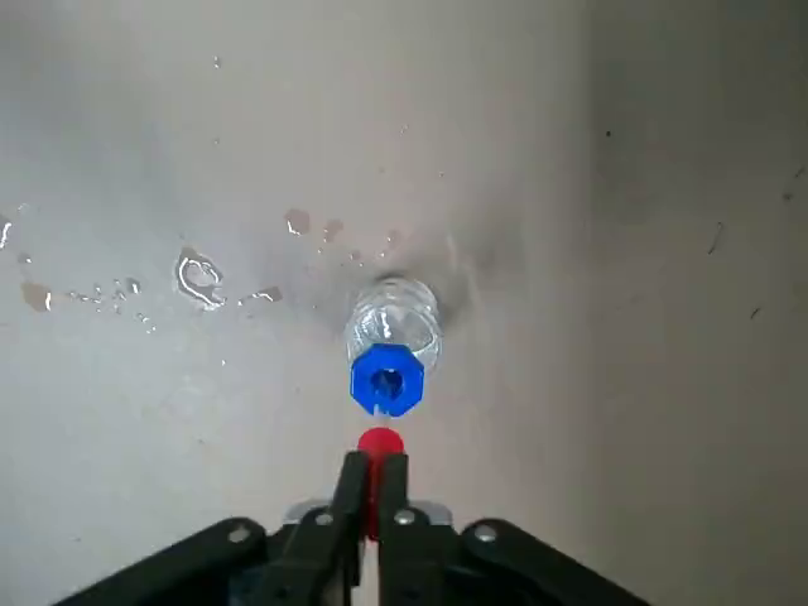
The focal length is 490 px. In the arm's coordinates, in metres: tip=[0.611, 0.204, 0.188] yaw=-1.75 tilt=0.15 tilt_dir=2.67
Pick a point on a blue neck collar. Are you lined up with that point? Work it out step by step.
Blue neck collar: at (386, 380)
Going straight down, the gripper lands at: (386, 431)
Error right in the picture ≈ -0.005 m
Error up in the picture ≈ -0.004 m
Picture right, in the arm's axes = (cos(yaw), sin(yaw)) = (cos(-1.75), sin(-1.75)) = (-0.178, -0.984)
Picture up, in the arm's axes = (-sin(yaw), cos(yaw)) = (0.984, -0.178)
Move = error right * picture right + error up * picture up = -0.005 * (-0.178, -0.984) + (-0.004) * (0.984, -0.178) = (-0.003, 0.006) m
Goal = tip + move = (0.611, 0.204) + (-0.003, 0.006) = (0.608, 0.210) m
Distance to move = sqrt((-0.003)^2 + 0.006^2) = 0.007 m
Lined up (within 0.02 m)? 0.007 < 0.02, so yes
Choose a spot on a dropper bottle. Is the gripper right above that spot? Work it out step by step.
Dropper bottle: at (397, 314)
Going straight down, the gripper lands at: (386, 431)
Error right in the picture ≈ -0.002 m
Error up in the picture ≈ 0.018 m
Picture right, in the arm's axes = (cos(yaw), sin(yaw)) = (cos(-1.75), sin(-1.75)) = (-0.178, -0.984)
Picture up, in the arm's axes = (-sin(yaw), cos(yaw)) = (0.984, -0.178)
Move = error right * picture right + error up * picture up = -0.002 * (-0.178, -0.984) + 0.018 * (0.984, -0.178) = (0.018, -0.001) m
Goal = tip + move = (0.611, 0.204) + (0.018, -0.001) = (0.629, 0.203) m
Distance to move = sqrt(0.018^2 + (-0.001)^2) = 0.018 m
Lined up (within 0.02 m)? 0.018 < 0.02, so yes
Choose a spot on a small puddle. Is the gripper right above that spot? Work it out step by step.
Small puddle: at (198, 279)
Going straight down, the gripper lands at: (386, 431)
Error right in the picture ≈ -0.142 m
Error up in the picture ≈ 0.025 m
Picture right, in the arm's axes = (cos(yaw), sin(yaw)) = (cos(-1.75), sin(-1.75)) = (-0.178, -0.984)
Picture up, in the arm's axes = (-sin(yaw), cos(yaw)) = (0.984, -0.178)
Move = error right * picture right + error up * picture up = -0.142 * (-0.178, -0.984) + 0.025 * (0.984, -0.178) = (0.050, 0.135) m
Goal = tip + move = (0.611, 0.204) + (0.050, 0.135) = (0.661, 0.339) m
Distance to move = sqrt(0.050^2 + 0.135^2) = 0.144 m
Lined up (within 0.02 m)? 0.144 >= 0.02, so no
